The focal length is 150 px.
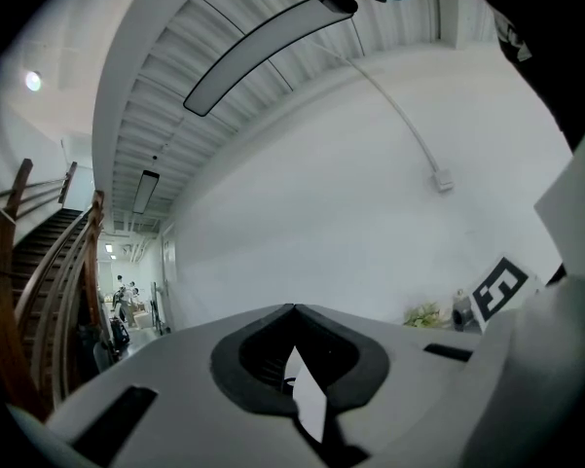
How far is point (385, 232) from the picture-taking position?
621 millimetres

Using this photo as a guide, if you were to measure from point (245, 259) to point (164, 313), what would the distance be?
3.24 meters

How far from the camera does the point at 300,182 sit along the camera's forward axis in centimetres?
88.2

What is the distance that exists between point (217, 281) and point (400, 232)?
147.8 centimetres

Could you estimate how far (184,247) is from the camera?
1.78 m

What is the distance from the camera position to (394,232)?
60.1 cm

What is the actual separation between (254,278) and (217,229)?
65.3 cm

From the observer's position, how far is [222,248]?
4.132 feet

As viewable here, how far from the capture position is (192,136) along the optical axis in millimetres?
1210

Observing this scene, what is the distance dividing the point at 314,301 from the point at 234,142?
162.3 cm

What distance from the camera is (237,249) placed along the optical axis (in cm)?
114.9

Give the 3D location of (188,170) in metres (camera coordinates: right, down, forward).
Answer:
(-1.437, -0.881, 1.688)

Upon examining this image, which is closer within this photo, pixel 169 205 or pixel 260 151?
pixel 260 151

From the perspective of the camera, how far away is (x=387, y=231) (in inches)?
24.29

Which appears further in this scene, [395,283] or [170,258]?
[170,258]

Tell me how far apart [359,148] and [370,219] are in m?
0.40

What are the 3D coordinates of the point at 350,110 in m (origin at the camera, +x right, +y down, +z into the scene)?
(0.368, -0.777, 0.727)

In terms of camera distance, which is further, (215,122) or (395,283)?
(215,122)

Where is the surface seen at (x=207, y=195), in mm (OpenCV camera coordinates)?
(-955, -443, 1495)

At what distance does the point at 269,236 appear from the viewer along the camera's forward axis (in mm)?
980

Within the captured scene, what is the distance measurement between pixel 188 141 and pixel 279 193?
132.4 cm

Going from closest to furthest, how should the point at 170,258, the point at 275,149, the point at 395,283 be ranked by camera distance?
the point at 395,283 < the point at 275,149 < the point at 170,258

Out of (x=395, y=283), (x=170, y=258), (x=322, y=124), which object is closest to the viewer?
(x=395, y=283)
